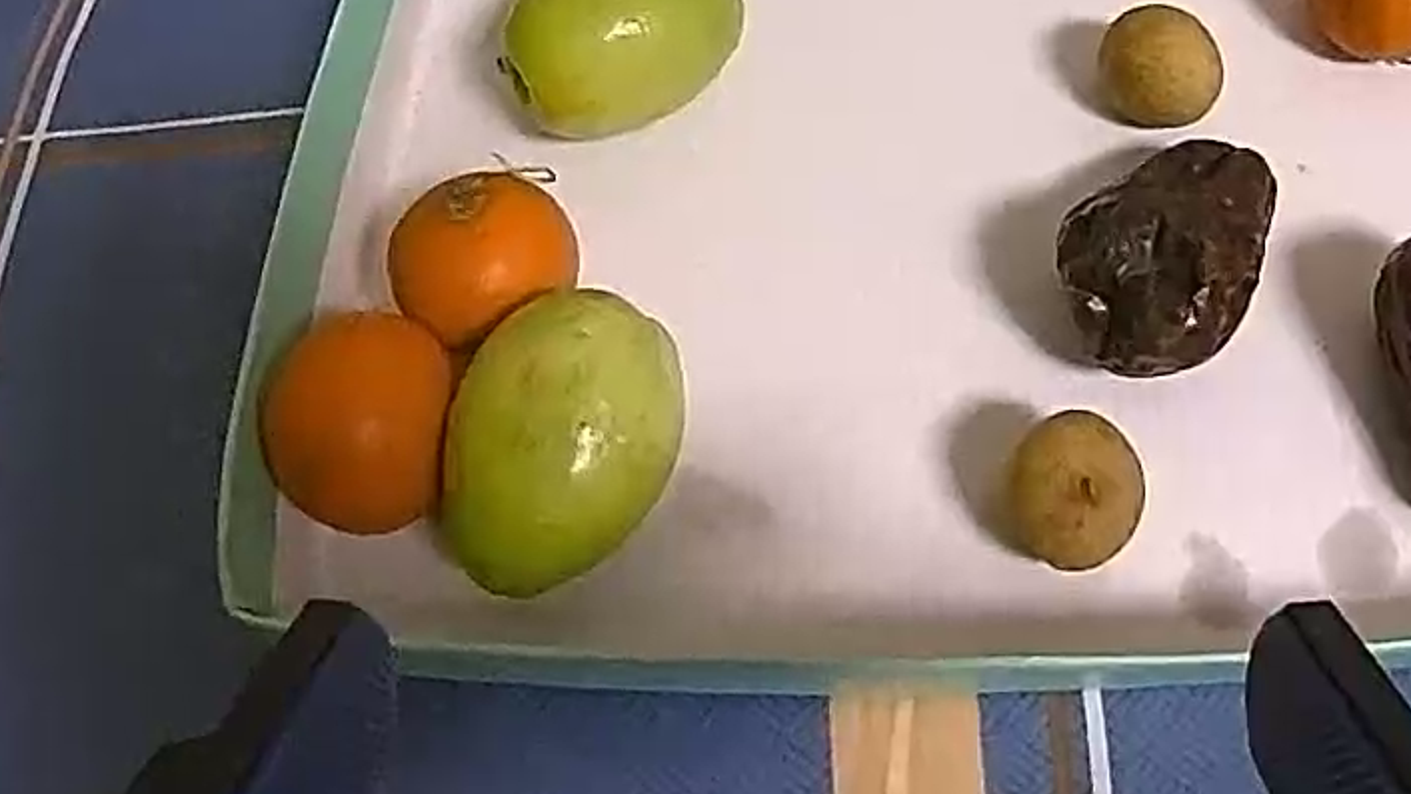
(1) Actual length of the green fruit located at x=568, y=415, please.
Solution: 5.2 cm
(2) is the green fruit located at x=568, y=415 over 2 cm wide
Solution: yes
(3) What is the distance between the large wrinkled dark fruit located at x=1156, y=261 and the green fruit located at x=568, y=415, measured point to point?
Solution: 10.1 cm
